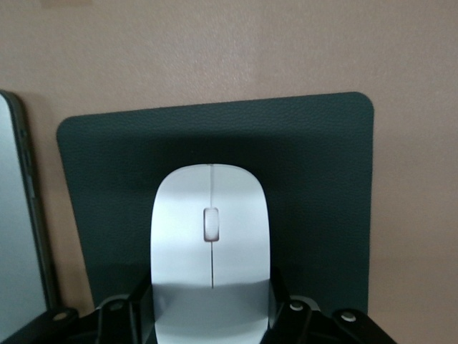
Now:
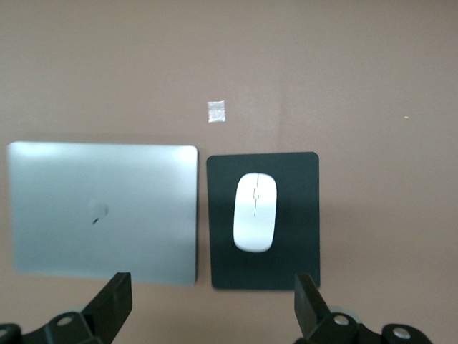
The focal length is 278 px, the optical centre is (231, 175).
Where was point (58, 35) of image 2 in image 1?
out of view
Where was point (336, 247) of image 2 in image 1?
[404, 318]
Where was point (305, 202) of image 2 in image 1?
[334, 223]
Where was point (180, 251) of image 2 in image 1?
out of view
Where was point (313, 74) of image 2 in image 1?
out of view
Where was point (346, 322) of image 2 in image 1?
on the gripper
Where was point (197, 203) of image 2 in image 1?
[48, 247]
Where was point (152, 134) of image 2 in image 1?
out of view
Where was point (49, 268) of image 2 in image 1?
out of view
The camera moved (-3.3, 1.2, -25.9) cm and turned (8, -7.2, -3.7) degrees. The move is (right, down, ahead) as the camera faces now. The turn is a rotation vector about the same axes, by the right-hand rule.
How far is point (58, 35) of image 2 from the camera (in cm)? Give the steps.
In image 1: out of view, so can't triangulate
Depth: about 42.2 cm
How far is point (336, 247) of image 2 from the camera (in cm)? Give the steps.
In image 1: (404, 318)
Lens distortion: small
Corrected for the turn = (404, 318) rotated by (-8, 7.2, 3.7) degrees = (464, 404)
Parallax in y = 404 - 247 = 157 px
Pixels from centre = 404 - 175 = 229 px
Depth = (focal length * move down - pixels from centre * move ahead) / parallax = (278 * 1.2 - 229 * (-25.9)) / 157 = (333.6 - (-5931.1)) / 157 = 6264.7 / 157 = 39.9 cm
